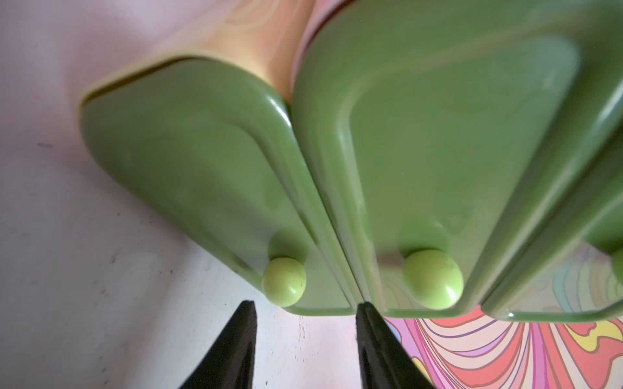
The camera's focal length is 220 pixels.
1. Give me the side offset to the round light-green knob at pixel (431, 273), measured from the fingertips.
right: 1.9 inches
2. in gripper frame, up/down to the drawer at pixel (457, 103)?
up: 3.2 inches
3. Compared with the jaws, is the drawer at pixel (457, 103) on the left or the right?
right
